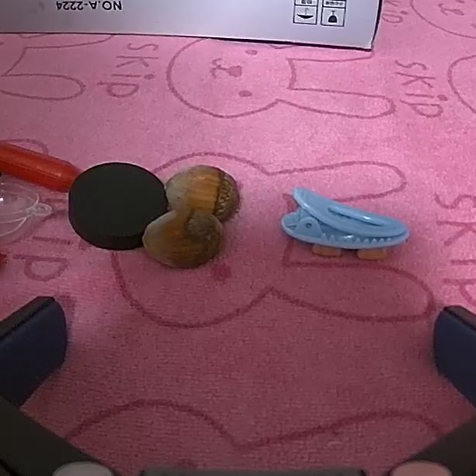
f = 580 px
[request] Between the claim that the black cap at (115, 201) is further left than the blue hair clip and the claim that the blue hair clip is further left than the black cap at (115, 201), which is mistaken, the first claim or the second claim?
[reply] the second claim
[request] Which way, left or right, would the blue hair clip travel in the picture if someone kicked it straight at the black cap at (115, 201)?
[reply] left
